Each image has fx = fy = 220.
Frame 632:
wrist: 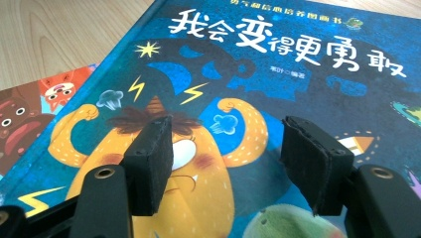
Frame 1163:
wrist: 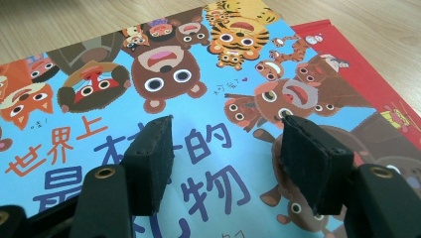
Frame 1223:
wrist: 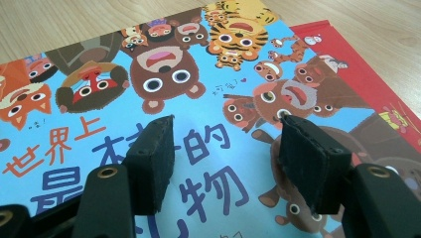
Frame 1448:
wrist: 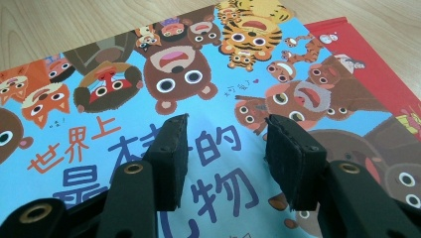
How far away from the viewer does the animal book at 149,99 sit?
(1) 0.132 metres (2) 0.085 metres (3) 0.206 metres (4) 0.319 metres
(1)
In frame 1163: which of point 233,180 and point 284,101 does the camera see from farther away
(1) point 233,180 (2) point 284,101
(2)
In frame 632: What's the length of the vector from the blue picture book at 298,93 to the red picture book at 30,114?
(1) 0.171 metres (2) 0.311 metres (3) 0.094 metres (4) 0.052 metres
(1)
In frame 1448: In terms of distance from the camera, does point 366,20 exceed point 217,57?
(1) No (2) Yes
(2)
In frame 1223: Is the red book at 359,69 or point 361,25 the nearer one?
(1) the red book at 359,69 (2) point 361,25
(1)
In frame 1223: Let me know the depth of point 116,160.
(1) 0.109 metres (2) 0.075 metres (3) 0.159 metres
(1)
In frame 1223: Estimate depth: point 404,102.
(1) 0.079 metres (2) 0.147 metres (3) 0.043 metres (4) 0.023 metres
(2)
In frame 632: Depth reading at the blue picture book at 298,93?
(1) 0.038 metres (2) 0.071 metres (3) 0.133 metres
(3)
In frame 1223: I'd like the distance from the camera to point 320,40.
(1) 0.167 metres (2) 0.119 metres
(1)
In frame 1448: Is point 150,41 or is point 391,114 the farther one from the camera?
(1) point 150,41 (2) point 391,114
(1)
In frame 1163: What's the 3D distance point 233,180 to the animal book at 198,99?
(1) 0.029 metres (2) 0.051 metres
(2)
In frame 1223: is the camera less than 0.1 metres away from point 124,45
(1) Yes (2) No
(2)
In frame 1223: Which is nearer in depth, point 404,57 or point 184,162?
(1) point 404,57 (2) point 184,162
(2)
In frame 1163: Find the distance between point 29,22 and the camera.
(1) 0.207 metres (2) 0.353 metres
(1)
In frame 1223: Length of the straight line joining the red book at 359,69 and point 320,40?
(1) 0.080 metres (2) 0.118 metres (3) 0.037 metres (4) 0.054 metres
(3)
